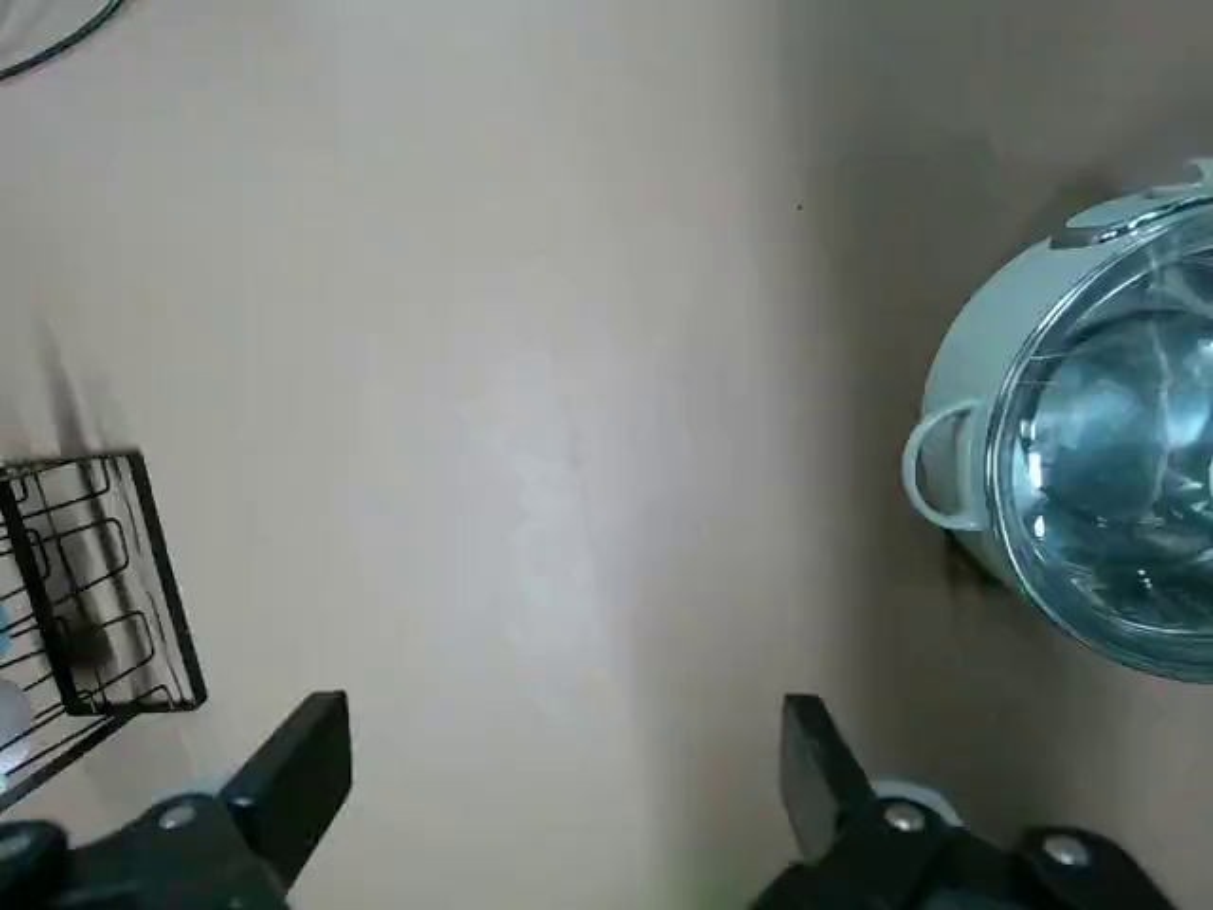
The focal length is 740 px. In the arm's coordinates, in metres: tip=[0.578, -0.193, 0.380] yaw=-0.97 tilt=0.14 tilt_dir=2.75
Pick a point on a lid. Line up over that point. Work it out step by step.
Lid: pixel (1102, 454)
Where the gripper would land: (671, 427)
Offset right in the image ≈ 0.264 m
Offset up in the image ≈ -0.005 m
Image right, in the arm's axes = (cos(yaw), sin(yaw)) = (cos(-0.97), sin(-0.97)) = (0.565, -0.825)
Image up, in the arm's axes = (-sin(yaw), cos(yaw)) = (0.825, 0.565)
Move = offset right × image right + offset up × image up = 0.264 × (0.565, -0.825) + (-0.005) × (0.825, 0.565) = (0.145, -0.221) m
New position = tip + move = (0.578, -0.193) + (0.145, -0.221) = (0.723, -0.414) m
Length of the move = √(0.145² + (-0.221)²) = 0.264 m
Lined up before moving (within 0.02 m)? 0.264 ≥ 0.02, so no
